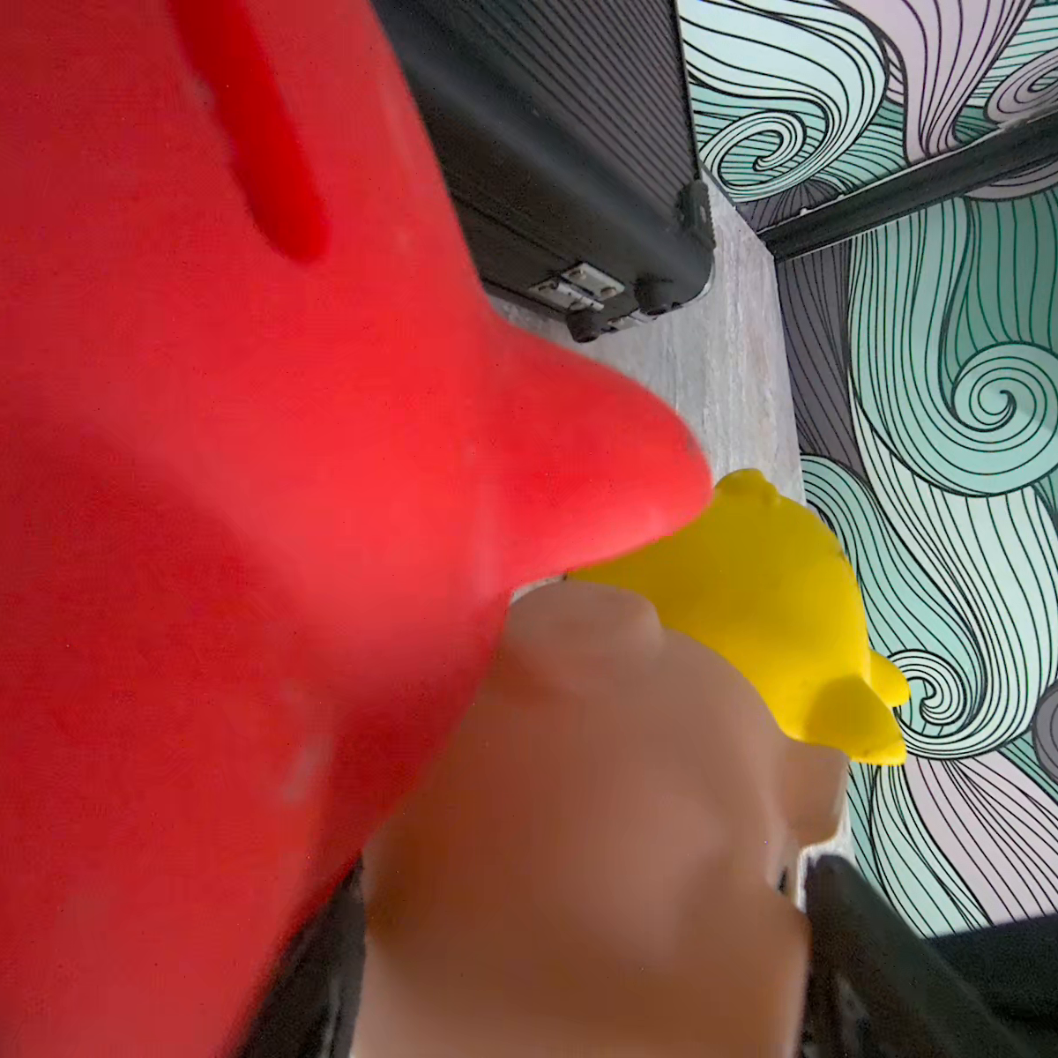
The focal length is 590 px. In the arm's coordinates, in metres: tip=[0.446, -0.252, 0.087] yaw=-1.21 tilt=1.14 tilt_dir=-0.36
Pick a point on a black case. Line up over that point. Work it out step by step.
Black case: pixel (549, 85)
Going straight down, the gripper lands at: (575, 875)
Error right in the picture ≈ 0.007 m (as if seen from straight overhead; perspective puts the point's pixel left of the landing spot)
Error up in the picture ≈ 0.172 m
Picture right, in the arm's axes = (cos(yaw), sin(yaw)) = (cos(-1.21), sin(-1.21)) = (0.353, -0.936)
Picture up, in the arm's axes = (-sin(yaw), cos(yaw)) = (0.936, 0.353)
Move = error right × picture right + error up × picture up = 0.007 × (0.353, -0.936) + 0.172 × (0.936, 0.353) = (0.163, 0.054) m
Goal = tip + move = (0.446, -0.252) + (0.163, 0.054) = (0.609, -0.198) m
Length of the move = √(0.163² + 0.054²) = 0.172 m
Already lined up (within 0.02 m)? 0.172 ≥ 0.02, so no
